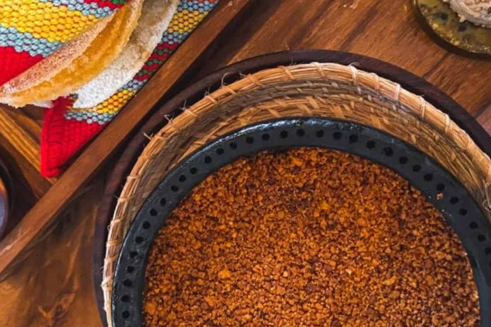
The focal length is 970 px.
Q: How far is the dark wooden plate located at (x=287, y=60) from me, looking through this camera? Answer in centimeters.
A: Looks like 55.8 centimeters.
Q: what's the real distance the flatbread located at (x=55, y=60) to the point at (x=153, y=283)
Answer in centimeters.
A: Estimated: 13.6 centimeters.
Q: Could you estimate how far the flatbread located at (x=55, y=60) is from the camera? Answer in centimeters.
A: The camera is 54.1 centimeters from the flatbread located at (x=55, y=60).
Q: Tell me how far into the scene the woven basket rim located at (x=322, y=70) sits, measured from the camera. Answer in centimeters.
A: That's 54.0 centimeters.
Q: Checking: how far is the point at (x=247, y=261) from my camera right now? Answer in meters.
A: 0.548 meters.
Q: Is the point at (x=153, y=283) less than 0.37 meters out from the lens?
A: no
